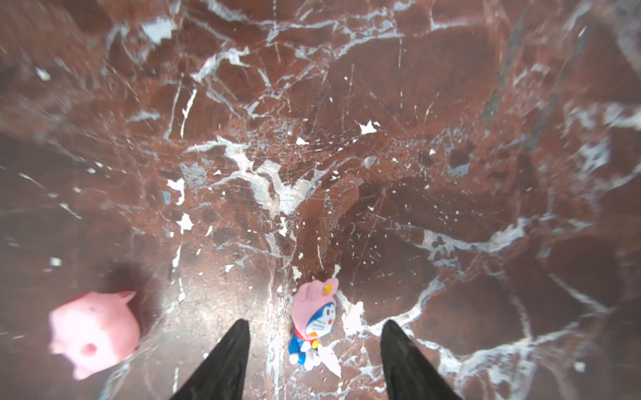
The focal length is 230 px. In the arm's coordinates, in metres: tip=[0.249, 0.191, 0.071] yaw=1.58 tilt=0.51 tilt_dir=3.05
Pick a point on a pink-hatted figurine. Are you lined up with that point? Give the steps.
Pink-hatted figurine: at (314, 322)
Where the gripper would land: (305, 289)
Error right in the image ≈ 0.005 m
Error up in the image ≈ -0.014 m
Image right, in the arm's axes = (cos(yaw), sin(yaw)) = (cos(1.58), sin(1.58)) = (-0.009, 1.000)
Image up, in the arm's axes = (-sin(yaw), cos(yaw)) = (-1.000, -0.009)
Move = error right × image right + error up × image up = 0.005 × (-0.009, 1.000) + (-0.014) × (-1.000, -0.009) = (0.014, 0.005) m
Target = tip + move = (0.249, 0.191) + (0.014, 0.005) = (0.263, 0.196) m
Distance to move = √(0.014² + 0.005²) = 0.015 m
Lined up (within 0.02 m)? 0.015 < 0.02, so yes
